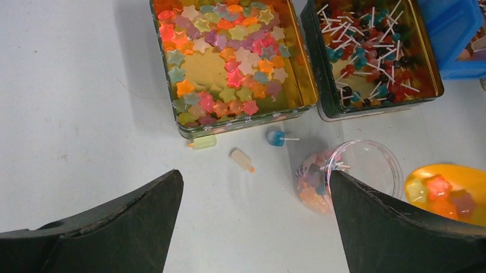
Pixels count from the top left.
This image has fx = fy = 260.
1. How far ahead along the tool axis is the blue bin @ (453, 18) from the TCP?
10.3 in.
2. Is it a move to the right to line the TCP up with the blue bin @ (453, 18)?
Yep.
